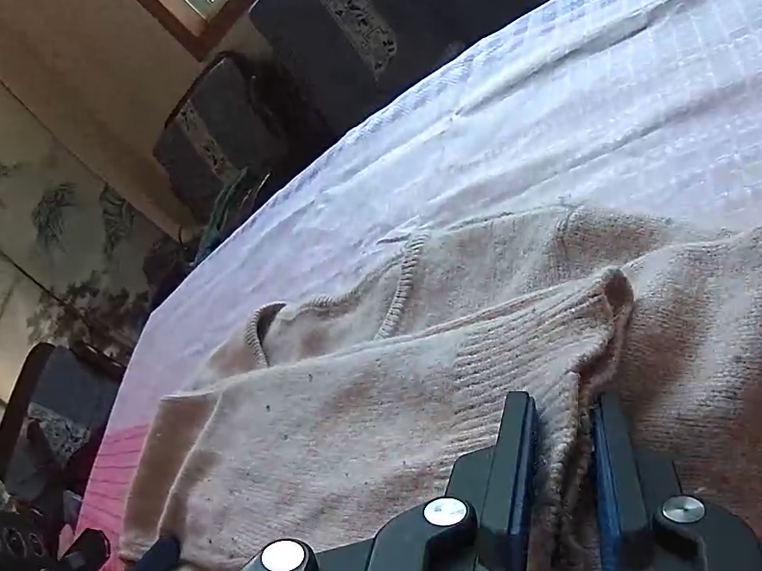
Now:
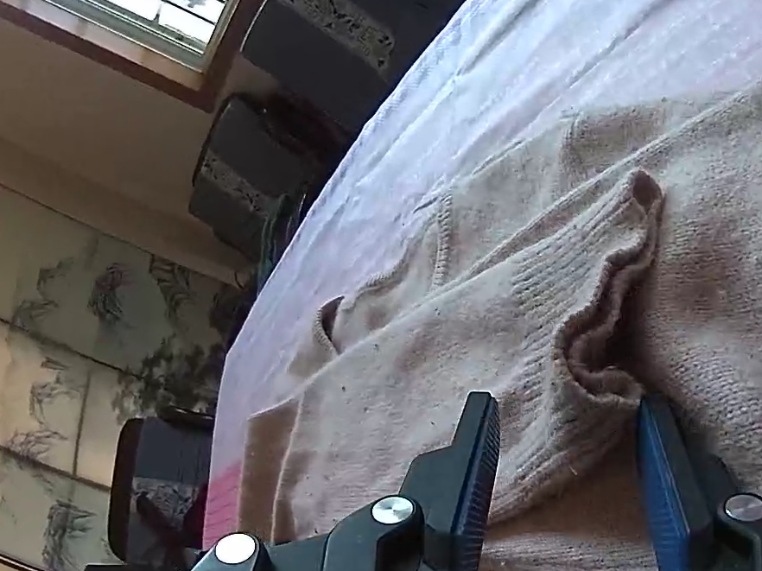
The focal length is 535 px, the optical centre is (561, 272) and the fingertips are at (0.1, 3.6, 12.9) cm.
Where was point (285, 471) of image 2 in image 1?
[187, 465]
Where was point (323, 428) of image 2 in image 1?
[236, 439]
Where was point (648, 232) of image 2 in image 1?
[610, 340]
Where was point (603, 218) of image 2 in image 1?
[565, 308]
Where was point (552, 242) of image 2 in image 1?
[507, 322]
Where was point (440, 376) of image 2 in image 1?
[366, 429]
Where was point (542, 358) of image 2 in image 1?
[467, 439]
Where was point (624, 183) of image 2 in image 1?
[595, 281]
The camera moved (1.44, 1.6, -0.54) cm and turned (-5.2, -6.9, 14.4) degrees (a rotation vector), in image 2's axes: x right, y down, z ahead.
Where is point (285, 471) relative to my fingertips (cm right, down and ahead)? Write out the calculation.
Same point in image 1: (187, 465)
Lens distortion: too large to triangulate
Depth ~ 30.1 cm
Right of the camera ~ -18.3 cm
Down from the camera ~ 13.1 cm
Offset = (right, down, depth) - fingertips = (-18.3, 13.1, 30.1) - (0.1, 3.6, 12.9) = (-18.4, 9.5, 17.2) cm
Is that point where the fingertips would close? no
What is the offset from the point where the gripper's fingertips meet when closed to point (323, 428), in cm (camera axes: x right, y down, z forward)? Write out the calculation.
Same point in image 1: (236, 439)
Lens distortion: too large to triangulate
Depth ~ 27.8 cm
Right of the camera ~ -13.8 cm
Down from the camera ~ 9.0 cm
Offset = (right, down, depth) - fingertips = (-13.8, 9.0, 27.8) - (0.1, 3.6, 12.9) = (-13.9, 5.4, 14.9) cm
Is that point where the fingertips would close? no
